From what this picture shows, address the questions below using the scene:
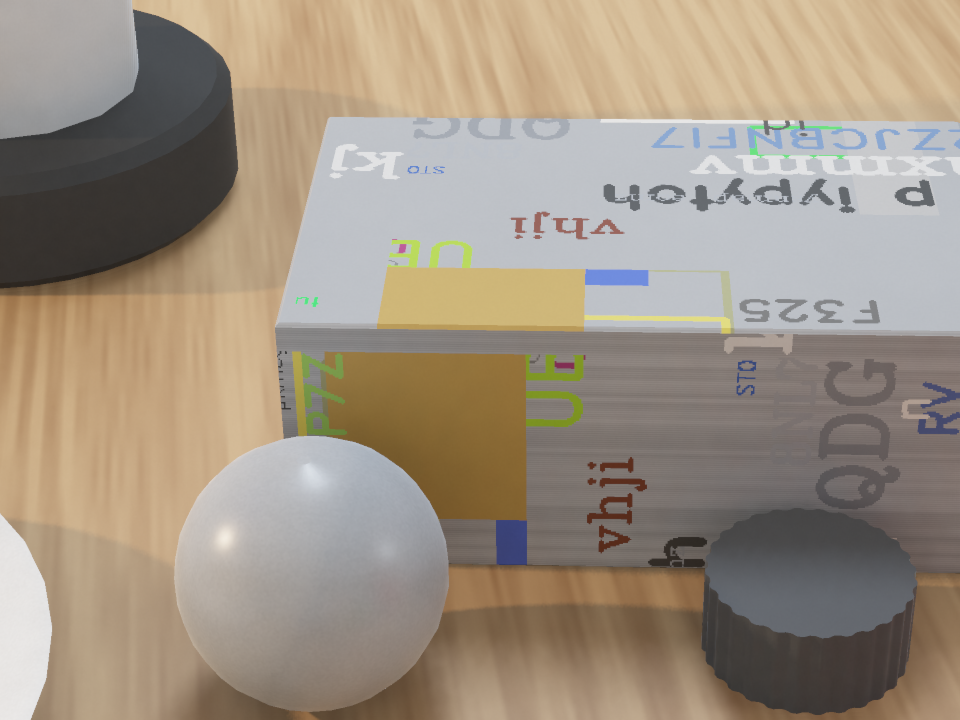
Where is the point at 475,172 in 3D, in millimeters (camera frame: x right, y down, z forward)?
(-1, -45, 517)

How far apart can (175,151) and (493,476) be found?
0.178 meters

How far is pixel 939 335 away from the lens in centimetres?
45.2

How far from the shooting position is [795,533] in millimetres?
466

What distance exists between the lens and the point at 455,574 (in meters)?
0.489

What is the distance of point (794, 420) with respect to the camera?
46.5 centimetres

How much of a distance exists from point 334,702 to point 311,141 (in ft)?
0.927

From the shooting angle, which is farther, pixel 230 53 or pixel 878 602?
pixel 230 53

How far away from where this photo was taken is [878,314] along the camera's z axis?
45.8 centimetres

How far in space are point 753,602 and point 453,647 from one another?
0.221 feet

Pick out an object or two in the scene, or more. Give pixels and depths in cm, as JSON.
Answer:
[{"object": "cap", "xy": [808, 610], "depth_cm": 44.4}]

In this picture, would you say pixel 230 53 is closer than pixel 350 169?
No

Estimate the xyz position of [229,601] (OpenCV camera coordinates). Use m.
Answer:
(-0.049, 0.047, 0.420)

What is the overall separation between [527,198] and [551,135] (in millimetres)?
34

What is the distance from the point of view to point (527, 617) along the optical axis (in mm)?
476

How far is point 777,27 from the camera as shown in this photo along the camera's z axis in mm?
746

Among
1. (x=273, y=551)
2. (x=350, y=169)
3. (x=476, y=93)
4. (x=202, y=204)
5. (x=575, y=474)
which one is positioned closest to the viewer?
(x=273, y=551)

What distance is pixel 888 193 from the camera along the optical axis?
505 mm
